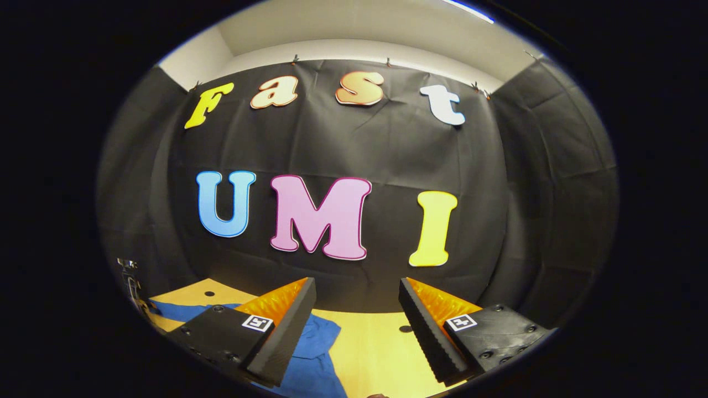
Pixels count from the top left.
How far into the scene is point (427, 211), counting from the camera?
60.2 cm

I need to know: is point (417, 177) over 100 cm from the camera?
nope

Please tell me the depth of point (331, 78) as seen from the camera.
60.3 cm

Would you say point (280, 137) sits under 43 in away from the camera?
yep

